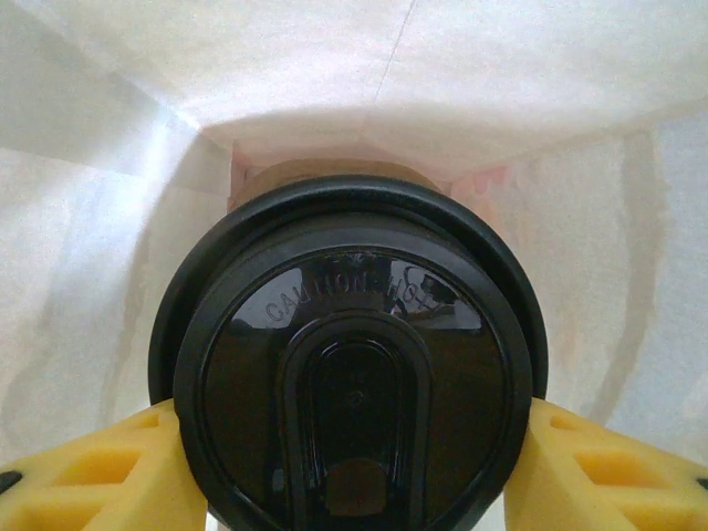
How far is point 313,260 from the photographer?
76mm

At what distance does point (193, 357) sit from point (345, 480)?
3.6 cm

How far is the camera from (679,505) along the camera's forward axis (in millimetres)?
56

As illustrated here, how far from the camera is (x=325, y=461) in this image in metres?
0.080

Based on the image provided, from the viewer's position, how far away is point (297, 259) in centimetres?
7.6

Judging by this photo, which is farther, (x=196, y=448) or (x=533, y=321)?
(x=533, y=321)

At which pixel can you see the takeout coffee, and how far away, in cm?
(349, 365), 7.9 cm

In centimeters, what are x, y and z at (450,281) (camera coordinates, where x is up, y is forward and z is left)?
(-0.3, 7.8, -1.8)

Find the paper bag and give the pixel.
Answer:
(465,100)

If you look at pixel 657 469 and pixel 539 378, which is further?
pixel 539 378

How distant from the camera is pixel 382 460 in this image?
0.080 meters

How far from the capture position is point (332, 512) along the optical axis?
0.265 feet

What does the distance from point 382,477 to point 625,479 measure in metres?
0.039

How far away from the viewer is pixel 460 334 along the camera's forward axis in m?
0.080

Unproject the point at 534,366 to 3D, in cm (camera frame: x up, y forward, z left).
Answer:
(-2.1, 9.2, -3.9)

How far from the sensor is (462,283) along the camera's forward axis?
78mm
